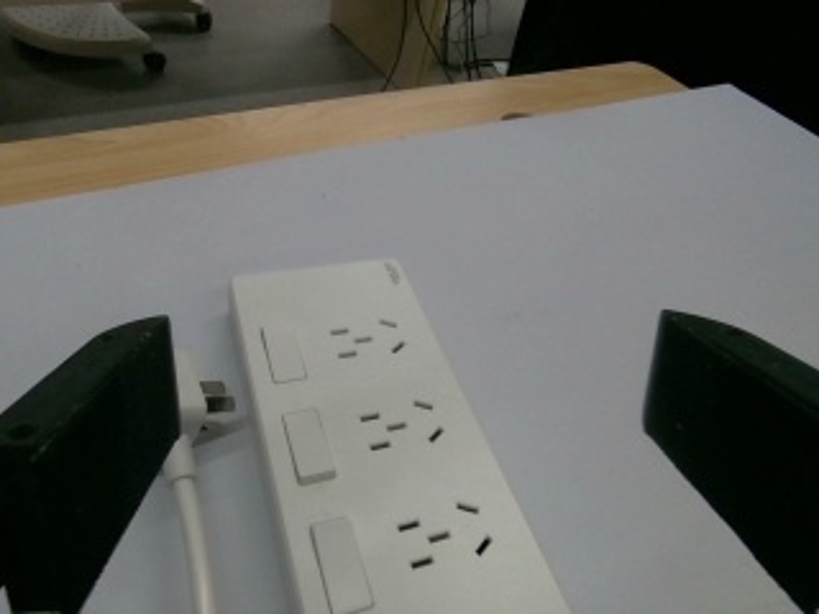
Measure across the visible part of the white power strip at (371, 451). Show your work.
Physical size ≈ 8.5 cm
Edge pixels: (266, 474), (479, 428)
Size in the image = √((479 - 266)² + (474 - 428)²) = 218 px
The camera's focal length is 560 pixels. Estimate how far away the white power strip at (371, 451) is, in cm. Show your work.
Depth = focal length · physical size / size in the image = 560 · 8.5 / 218 = 21.8 cm
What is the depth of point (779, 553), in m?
0.071
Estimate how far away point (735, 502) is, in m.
0.078
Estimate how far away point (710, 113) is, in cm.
52.0
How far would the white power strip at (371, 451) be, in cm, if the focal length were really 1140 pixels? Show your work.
Depth = focal length · physical size / size in the image = 1140 · 8.5 / 218 = 44.4 cm
